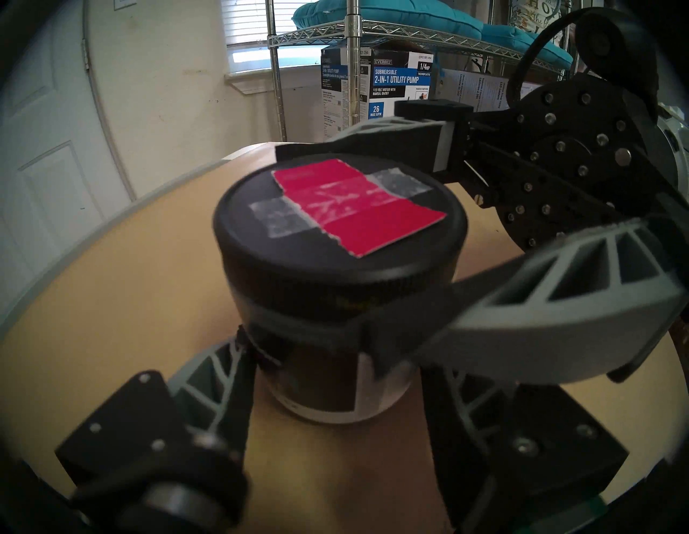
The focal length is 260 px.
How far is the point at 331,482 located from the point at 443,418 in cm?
4.8

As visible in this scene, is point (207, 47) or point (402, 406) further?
point (207, 47)

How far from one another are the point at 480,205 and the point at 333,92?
707mm

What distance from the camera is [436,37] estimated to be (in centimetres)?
52.6

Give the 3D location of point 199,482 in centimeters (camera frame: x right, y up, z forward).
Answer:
(-3.0, -4.5, 4.5)

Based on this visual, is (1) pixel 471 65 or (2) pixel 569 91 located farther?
(1) pixel 471 65

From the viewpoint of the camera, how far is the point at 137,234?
208 mm

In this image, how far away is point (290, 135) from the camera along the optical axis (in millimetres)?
922

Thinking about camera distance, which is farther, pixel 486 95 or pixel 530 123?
pixel 486 95

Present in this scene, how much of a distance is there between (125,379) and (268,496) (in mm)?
90

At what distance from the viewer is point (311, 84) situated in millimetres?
852

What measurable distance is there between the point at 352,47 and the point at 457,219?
554 mm

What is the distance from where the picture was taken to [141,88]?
62.3 centimetres

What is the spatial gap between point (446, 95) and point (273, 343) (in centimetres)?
146.0

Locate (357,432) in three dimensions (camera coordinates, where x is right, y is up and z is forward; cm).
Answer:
(0.6, -6.6, 9.8)

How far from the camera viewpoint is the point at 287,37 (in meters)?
0.622

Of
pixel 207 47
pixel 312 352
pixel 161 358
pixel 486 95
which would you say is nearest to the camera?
pixel 312 352

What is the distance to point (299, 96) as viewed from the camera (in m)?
0.855

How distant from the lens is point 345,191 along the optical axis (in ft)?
0.250

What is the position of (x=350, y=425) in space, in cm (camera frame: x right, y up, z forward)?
(0.3, -6.4, 10.1)

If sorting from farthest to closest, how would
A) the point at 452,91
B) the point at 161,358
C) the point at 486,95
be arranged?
the point at 452,91
the point at 486,95
the point at 161,358

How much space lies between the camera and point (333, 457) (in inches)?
3.59

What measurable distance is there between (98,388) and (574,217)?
0.227 m
